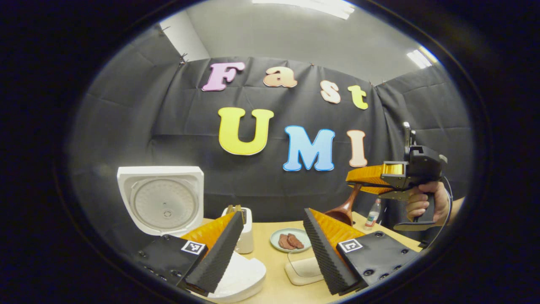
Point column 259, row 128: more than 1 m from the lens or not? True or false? false
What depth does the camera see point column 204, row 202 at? approximately 0.750 m
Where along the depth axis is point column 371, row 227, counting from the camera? approximately 0.513 m
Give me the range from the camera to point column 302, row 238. approximately 0.553 m
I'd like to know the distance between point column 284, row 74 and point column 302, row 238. approximately 1.235 m
